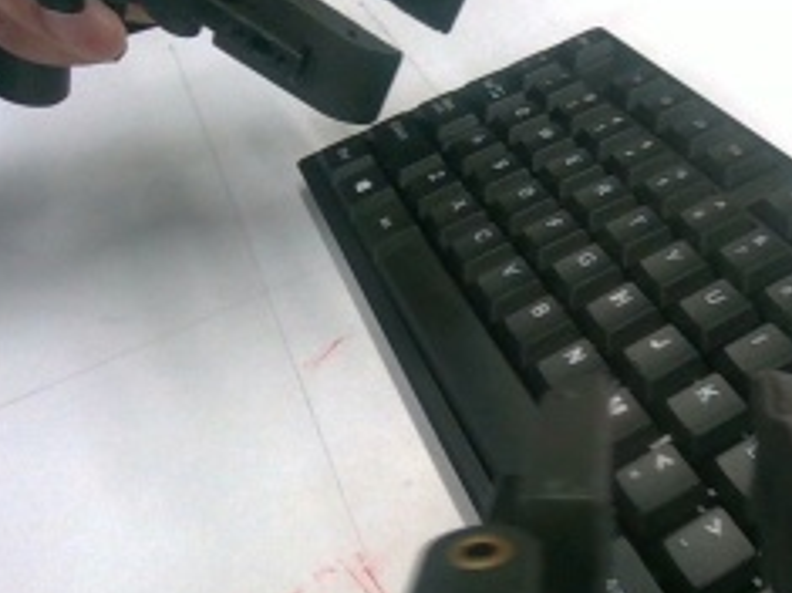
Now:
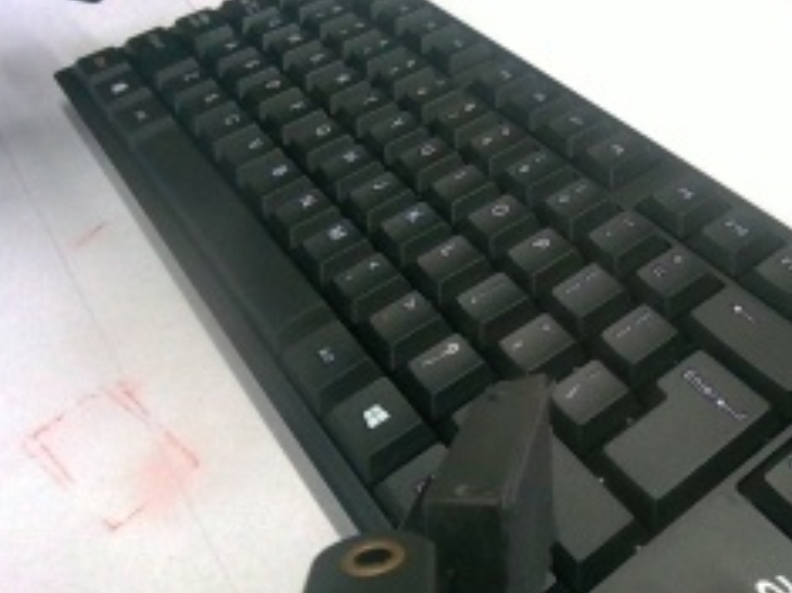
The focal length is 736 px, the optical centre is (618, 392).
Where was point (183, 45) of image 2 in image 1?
[427, 136]
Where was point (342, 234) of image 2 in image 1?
[619, 408]
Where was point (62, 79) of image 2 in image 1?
[305, 168]
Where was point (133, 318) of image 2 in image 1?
[372, 468]
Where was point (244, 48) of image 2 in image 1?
[490, 141]
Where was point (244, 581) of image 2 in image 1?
out of view
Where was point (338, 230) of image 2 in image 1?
[614, 403]
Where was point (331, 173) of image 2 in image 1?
[600, 319]
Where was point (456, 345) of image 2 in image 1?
out of view
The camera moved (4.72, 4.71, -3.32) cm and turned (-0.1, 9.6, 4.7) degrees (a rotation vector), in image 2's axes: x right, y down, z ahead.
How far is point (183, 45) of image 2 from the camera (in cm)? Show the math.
Match in image 1: (427, 136)
Lens distortion: small
Corrected for the turn = (427, 136) rotated by (0.1, -9.6, -4.7) degrees = (266, 141)
Disparity in y = 141 - 45 = 96 px
Pixels from centre = 141 - 392 = -251 px
Depth = (focal length * move down - pixels from centre * move ahead) / disparity = (736 * 4.71 - (-251) * (-3.32)) / 96 = (3466.56 - 833.32) / 96 = 2633.24 / 96 = 27.4 cm
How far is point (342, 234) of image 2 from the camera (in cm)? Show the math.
Match in image 1: (619, 408)
Lens distortion: small
Corrected for the turn = (619, 408) rotated by (0.1, -9.6, -4.7) degrees = (496, 412)
Disparity in y = 412 - 234 = 178 px
Pixels from centre = 412 - 392 = 20 px
Depth = (focal length * move down - pixels from centre * move ahead) / disparity = (736 * 4.71 - 20 * (-3.32)) / 178 = (3466.56 - (-66.4)) / 178 = 3532.96 / 178 = 19.8 cm
